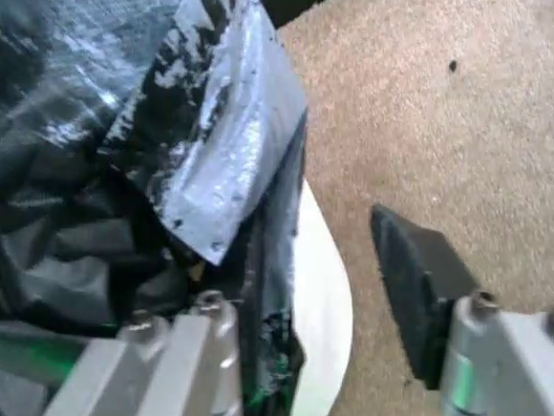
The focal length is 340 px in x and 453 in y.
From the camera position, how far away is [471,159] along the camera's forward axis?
0.33 metres

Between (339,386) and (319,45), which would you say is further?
(319,45)

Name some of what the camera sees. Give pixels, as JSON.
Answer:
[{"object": "bag", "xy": [73, 120]}]

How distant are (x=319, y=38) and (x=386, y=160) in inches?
7.63

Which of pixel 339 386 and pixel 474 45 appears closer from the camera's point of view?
pixel 339 386

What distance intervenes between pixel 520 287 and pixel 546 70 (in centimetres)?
16.4

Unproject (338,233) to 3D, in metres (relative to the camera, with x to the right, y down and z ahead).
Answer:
(0.067, 0.021, 0.365)

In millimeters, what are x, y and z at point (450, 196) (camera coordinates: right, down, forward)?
(167, -8, 323)

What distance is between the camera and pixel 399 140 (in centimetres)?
36.8

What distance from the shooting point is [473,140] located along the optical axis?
1.089ft

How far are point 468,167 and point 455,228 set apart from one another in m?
0.05

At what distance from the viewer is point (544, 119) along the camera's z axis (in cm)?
30.7

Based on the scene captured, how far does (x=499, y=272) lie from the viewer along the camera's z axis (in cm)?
28.4

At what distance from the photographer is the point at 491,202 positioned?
1.001 ft

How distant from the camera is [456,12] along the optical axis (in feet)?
1.28

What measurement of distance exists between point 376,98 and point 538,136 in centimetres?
16.2

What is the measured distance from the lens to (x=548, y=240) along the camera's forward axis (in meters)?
0.28

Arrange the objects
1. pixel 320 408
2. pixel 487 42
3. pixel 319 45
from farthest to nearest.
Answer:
pixel 319 45, pixel 487 42, pixel 320 408
